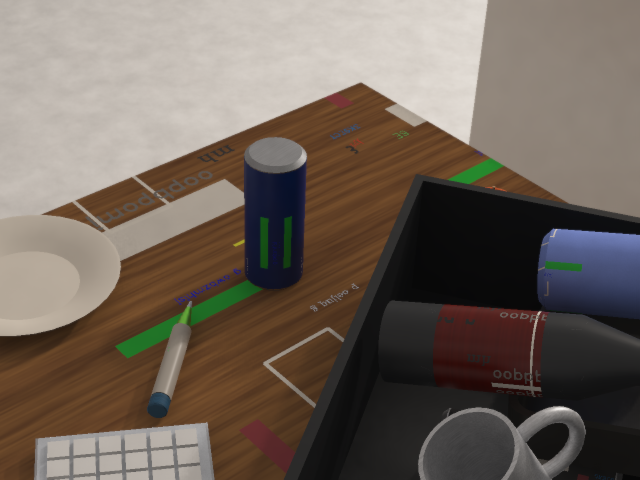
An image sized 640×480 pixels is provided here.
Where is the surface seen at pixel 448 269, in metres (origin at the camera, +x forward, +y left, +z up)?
(1.048, -0.113, -0.026)

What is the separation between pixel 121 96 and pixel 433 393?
171.2 centimetres

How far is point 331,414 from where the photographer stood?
2.637 ft

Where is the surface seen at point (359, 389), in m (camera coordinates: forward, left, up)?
(0.899, -0.030, -0.113)

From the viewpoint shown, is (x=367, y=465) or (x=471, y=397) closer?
(x=367, y=465)

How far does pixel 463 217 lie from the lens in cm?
101.1

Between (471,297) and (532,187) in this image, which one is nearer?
(471,297)

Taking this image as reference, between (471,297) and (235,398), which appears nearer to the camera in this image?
(235,398)

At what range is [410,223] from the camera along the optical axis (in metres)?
0.981

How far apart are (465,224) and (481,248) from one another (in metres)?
0.027

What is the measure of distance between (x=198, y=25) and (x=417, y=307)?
6.786ft

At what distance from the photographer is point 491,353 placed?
81.9cm

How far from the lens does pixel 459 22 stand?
2.875 meters

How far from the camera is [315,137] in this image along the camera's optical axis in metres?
1.275

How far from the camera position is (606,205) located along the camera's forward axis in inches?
57.50

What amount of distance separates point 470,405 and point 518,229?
15.6cm

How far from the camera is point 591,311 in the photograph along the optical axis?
90.0 centimetres
